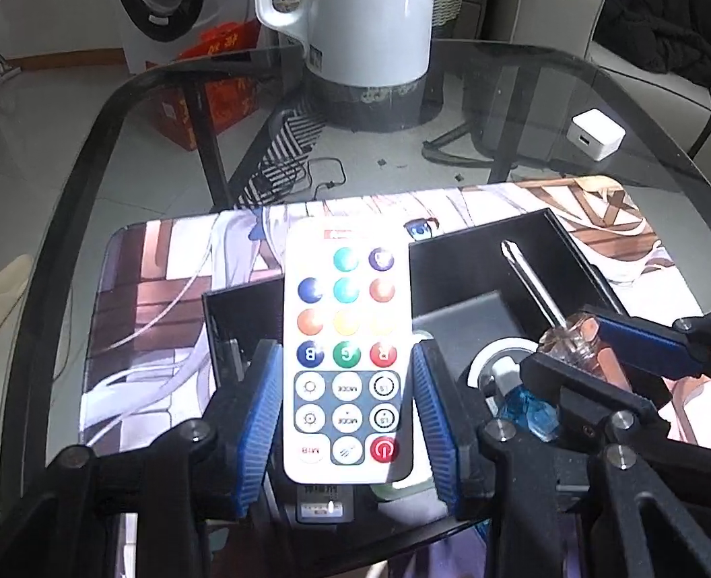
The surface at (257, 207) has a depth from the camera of 29.8 cm.
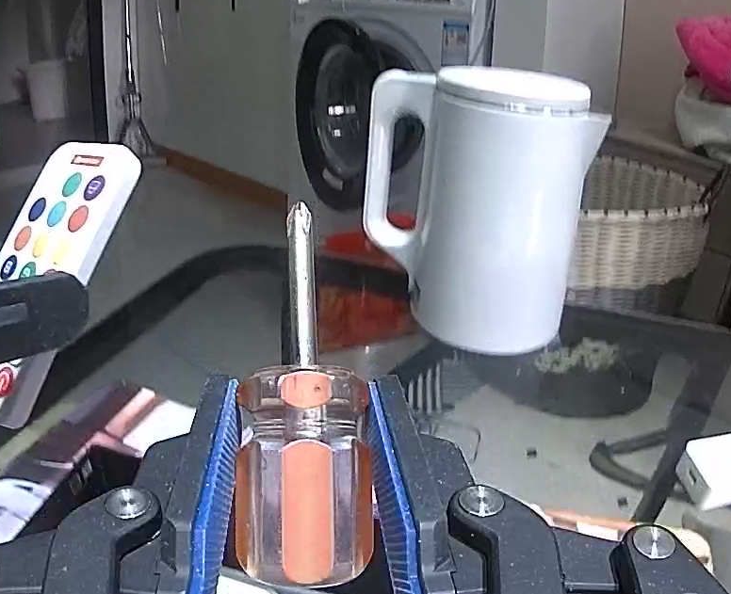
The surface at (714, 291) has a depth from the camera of 111.0 cm.
